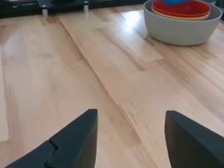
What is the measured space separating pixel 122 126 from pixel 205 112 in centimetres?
11.7

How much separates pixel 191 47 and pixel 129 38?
12.7 centimetres

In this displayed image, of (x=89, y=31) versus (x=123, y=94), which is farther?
(x=89, y=31)

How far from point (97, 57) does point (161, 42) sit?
14.6cm

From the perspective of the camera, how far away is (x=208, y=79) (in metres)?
0.408

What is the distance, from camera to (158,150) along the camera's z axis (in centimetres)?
28.6

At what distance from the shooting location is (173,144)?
0.095 metres

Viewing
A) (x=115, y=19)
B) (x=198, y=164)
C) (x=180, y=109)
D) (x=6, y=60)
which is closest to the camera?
(x=198, y=164)

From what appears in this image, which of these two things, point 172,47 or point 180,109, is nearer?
point 180,109

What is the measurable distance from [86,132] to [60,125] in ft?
0.793

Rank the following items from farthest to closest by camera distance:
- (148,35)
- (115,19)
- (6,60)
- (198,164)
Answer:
(115,19) → (148,35) → (6,60) → (198,164)

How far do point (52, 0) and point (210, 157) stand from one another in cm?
64.2

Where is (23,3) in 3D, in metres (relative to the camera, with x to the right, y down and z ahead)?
(-0.222, -0.203, 0.633)

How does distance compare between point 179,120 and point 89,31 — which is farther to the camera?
point 89,31

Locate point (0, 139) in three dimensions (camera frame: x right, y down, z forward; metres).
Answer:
(-0.127, 0.063, 0.291)

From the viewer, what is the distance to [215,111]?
34.3 cm

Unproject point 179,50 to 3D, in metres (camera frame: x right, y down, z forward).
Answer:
(0.130, -0.065, 0.490)

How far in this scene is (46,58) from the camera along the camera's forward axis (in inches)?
17.59

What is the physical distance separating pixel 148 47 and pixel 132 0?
0.282m

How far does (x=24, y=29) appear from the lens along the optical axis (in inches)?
21.75

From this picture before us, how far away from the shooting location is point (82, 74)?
409mm

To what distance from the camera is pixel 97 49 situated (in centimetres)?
48.4

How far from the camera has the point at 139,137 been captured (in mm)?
302
